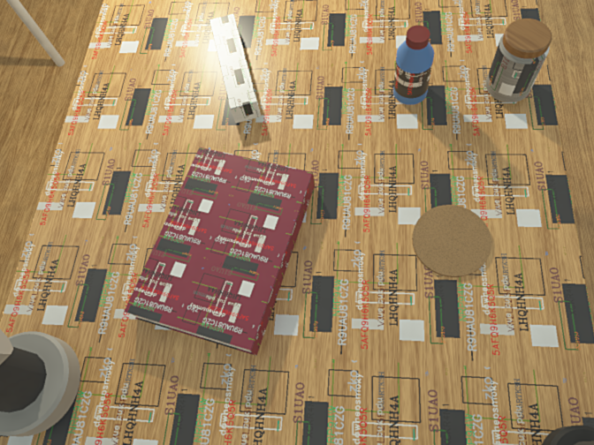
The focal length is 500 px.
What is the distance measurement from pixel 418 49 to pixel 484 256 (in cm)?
28.1

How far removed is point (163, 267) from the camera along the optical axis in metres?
0.632

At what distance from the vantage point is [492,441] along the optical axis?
21.23 inches

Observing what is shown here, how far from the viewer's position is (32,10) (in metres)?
1.812

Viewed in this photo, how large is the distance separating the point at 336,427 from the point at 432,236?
0.263m

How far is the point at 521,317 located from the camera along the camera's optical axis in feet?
1.937

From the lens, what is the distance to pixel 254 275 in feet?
2.015

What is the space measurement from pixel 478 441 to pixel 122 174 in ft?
1.922

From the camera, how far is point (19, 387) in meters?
0.546

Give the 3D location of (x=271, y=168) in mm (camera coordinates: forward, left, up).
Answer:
(675, 34, 73)

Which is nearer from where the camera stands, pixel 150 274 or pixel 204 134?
pixel 150 274

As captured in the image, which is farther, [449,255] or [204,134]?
[204,134]

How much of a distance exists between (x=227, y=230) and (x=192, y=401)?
211 millimetres

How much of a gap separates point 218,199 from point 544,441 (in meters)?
0.472

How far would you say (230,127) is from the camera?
2.476ft

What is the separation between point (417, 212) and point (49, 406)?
502 millimetres

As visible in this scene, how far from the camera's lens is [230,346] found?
0.615m

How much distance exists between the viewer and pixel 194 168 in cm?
68.9

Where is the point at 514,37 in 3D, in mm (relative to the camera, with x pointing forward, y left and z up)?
(635, -280, 238)

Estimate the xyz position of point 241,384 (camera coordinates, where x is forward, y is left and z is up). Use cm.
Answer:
(59.5, 6.6, -19.3)
